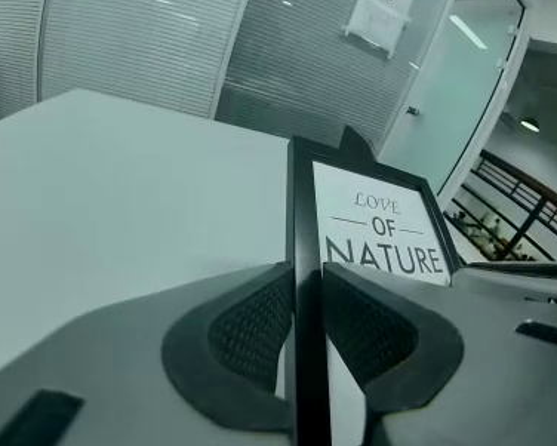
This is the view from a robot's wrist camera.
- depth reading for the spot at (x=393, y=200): 149 mm
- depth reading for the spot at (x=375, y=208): 144 mm
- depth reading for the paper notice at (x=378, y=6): 759 mm
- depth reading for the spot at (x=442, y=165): 1788 mm
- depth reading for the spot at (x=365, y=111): 1212 mm
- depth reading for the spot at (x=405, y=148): 2160 mm
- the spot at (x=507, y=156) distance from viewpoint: 4465 mm
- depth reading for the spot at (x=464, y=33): 1051 mm
